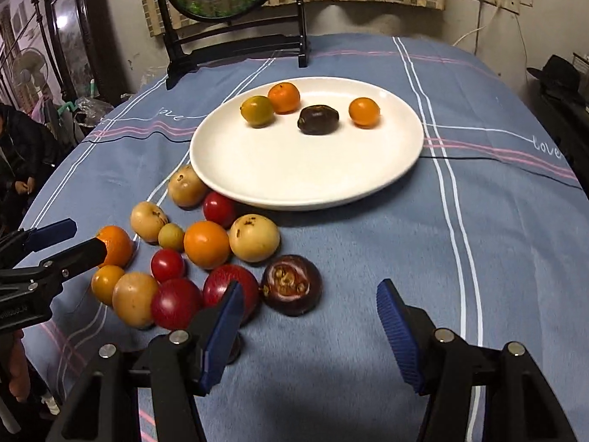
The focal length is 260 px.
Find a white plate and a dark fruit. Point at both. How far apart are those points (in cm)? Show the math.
White plate: at (274, 165), depth ≈ 26.7 cm
Dark fruit: at (290, 281), depth ≈ 16.8 cm
Offset in the image plane ≈ 9.9 cm
Depth offset = 26.7 − 16.8 = 9.9 cm
Distance = √(offset in the image plane² + depth offset²) = √(9.9² + 9.9²) = 14.0 cm
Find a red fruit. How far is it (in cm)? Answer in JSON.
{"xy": [175, 304], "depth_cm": 14.8}
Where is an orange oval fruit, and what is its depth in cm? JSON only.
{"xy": [205, 240], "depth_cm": 18.5}
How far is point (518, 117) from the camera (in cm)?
30.2
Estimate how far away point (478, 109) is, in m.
0.311
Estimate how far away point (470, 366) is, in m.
0.057
